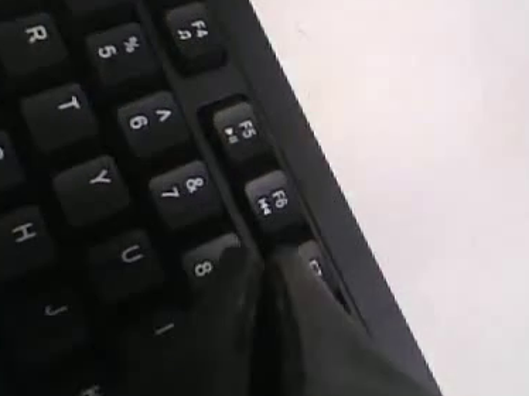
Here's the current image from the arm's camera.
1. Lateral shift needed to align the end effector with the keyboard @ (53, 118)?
2in to the left
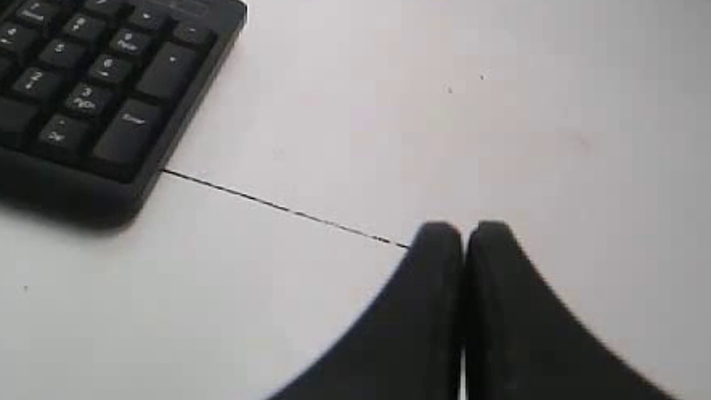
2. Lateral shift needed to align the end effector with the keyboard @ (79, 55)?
6in to the left
